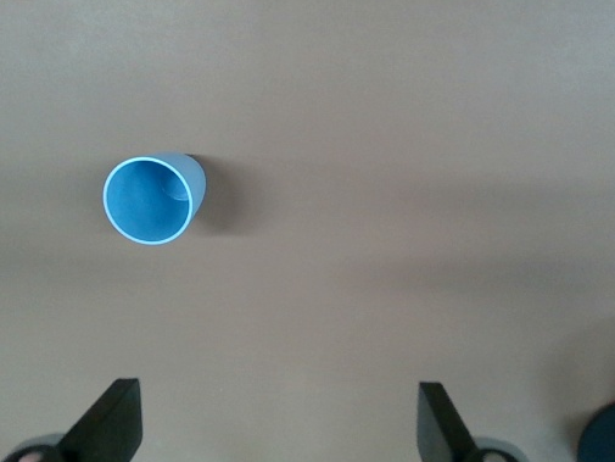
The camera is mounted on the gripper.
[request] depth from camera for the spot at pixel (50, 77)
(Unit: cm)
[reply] Roughly 48.0 centimeters from the viewpoint.
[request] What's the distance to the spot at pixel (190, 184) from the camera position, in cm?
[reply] That's 42.1 centimeters.
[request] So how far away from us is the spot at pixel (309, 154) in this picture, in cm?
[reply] Depth: 49.7 centimeters.
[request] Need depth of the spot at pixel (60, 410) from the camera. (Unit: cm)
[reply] Looks like 60.3 centimeters.
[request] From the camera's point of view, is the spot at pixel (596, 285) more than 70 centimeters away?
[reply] Nope.
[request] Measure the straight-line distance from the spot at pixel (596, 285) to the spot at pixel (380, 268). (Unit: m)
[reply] Roughly 0.250 meters in a straight line.
